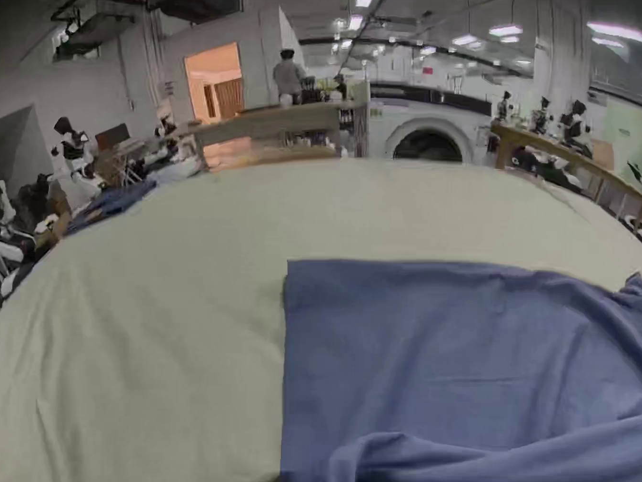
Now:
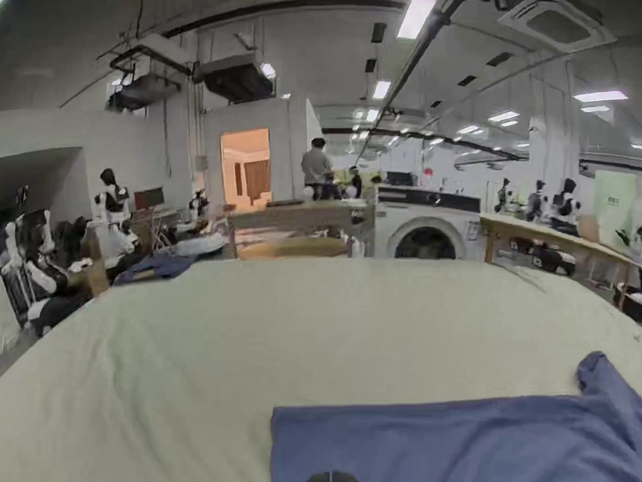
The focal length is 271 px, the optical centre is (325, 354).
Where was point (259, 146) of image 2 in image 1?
[229, 64]
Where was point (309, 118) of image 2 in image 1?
[283, 29]
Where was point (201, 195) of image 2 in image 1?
[167, 120]
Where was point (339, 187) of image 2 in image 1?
[322, 92]
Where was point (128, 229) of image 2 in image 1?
[93, 173]
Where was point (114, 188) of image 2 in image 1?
[70, 135]
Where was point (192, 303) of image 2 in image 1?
[144, 233]
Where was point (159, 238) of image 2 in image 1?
[127, 175]
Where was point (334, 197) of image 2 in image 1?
[316, 101]
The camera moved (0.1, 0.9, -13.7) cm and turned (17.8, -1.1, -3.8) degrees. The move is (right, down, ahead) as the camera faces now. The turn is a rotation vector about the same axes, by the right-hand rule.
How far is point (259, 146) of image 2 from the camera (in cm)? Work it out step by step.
In image 1: (229, 64)
Lens distortion: too large to triangulate
Estimated depth ≈ 489.9 cm
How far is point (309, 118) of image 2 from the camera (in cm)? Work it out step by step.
In image 1: (283, 29)
Lens distortion: too large to triangulate
Estimated depth ≈ 464.3 cm
